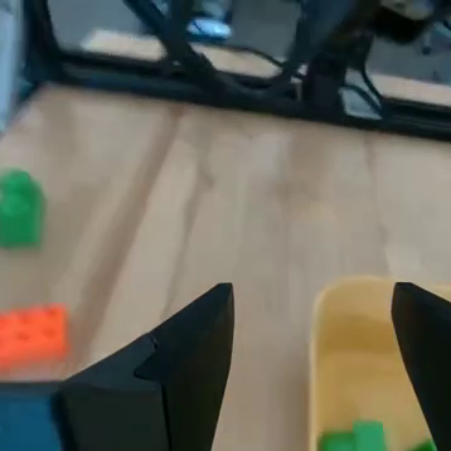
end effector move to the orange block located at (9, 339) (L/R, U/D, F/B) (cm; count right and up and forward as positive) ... -18.0, -10.1, 12.0
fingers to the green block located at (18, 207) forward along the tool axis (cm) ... 20.6
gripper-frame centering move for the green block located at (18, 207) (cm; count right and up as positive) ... -21.2, -3.9
